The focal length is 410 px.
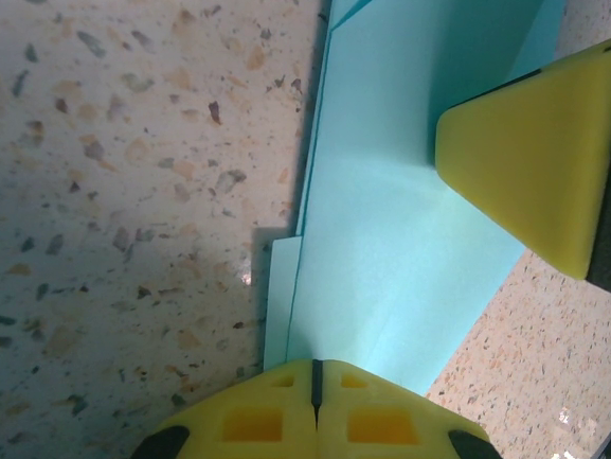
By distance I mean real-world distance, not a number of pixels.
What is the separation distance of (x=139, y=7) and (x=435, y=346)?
0.11 m

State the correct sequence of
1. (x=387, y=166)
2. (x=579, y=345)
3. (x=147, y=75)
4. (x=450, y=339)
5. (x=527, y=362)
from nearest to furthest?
(x=147, y=75) → (x=387, y=166) → (x=450, y=339) → (x=527, y=362) → (x=579, y=345)

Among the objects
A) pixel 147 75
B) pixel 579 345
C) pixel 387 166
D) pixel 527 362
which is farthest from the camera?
pixel 579 345

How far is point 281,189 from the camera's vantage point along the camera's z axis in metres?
0.08

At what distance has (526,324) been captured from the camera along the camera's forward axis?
0.16 m

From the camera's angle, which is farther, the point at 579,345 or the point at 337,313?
the point at 579,345

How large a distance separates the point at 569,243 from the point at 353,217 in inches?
1.63

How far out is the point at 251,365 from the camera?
0.09 m

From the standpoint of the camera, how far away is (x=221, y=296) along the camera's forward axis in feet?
0.26

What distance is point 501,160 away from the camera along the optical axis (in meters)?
0.07

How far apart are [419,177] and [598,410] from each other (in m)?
0.24

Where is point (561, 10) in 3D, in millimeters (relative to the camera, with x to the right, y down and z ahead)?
(82, -70, 129)

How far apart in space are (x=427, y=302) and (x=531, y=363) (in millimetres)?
89

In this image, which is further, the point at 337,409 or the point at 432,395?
the point at 432,395

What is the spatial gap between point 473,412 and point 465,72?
118 mm

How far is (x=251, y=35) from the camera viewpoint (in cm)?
7.2

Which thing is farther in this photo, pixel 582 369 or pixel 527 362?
pixel 582 369

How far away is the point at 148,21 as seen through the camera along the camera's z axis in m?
0.06

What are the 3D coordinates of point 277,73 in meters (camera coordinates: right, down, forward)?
(-0.005, -0.029, 0.076)

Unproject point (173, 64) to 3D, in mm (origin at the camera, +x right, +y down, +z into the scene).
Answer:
(-21, -26, 65)

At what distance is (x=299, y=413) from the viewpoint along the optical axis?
0.07 m

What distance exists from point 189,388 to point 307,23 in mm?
73

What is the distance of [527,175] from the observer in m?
0.07
